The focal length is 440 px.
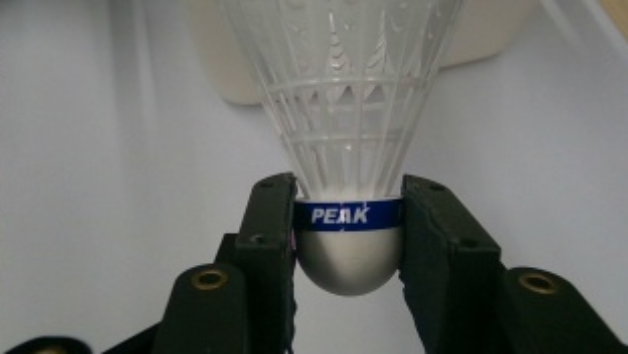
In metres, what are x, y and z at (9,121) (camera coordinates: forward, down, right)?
(0.316, -0.041, -0.226)

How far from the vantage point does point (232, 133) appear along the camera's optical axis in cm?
31.9

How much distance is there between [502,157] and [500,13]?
100 mm

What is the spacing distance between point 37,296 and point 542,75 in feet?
1.304

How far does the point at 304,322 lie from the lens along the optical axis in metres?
0.264

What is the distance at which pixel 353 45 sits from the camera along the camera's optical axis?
7.9cm

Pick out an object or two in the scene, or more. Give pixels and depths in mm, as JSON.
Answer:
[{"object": "white shuttlecock", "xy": [345, 87], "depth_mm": 82}]

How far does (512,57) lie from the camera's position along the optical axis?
0.360 meters

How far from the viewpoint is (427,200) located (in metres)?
0.089

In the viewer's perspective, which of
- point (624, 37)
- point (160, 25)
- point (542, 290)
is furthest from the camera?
point (624, 37)

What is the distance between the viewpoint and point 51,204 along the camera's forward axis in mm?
291

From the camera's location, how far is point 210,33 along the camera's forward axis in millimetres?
252

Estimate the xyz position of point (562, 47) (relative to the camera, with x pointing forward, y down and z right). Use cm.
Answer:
(36.8, -10.8, 20.7)

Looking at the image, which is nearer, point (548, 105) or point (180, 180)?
point (180, 180)

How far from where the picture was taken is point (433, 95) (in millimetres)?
341

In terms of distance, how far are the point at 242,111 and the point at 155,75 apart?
7.7cm

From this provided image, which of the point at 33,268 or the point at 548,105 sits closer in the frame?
the point at 33,268

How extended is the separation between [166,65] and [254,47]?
286mm
